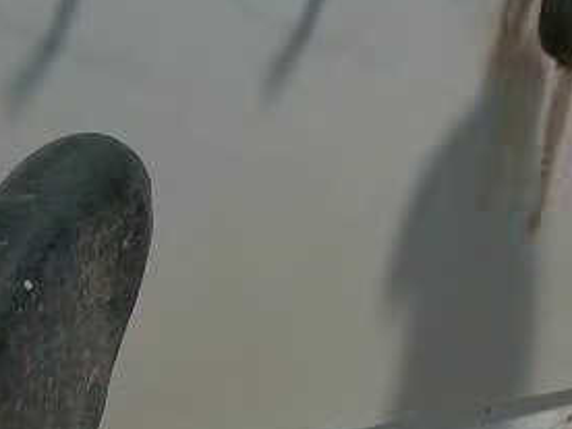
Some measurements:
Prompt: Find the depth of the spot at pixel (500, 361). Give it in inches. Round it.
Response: roughly 11 in

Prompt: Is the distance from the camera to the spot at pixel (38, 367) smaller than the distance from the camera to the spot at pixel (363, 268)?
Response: yes

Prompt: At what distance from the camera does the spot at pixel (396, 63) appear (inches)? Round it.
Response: roughly 9 in

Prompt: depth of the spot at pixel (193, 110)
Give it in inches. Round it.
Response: roughly 9 in

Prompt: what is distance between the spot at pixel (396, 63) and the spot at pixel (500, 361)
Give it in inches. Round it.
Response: roughly 4 in

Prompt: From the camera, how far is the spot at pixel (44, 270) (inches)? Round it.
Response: roughly 3 in

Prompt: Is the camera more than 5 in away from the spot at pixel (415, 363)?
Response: yes

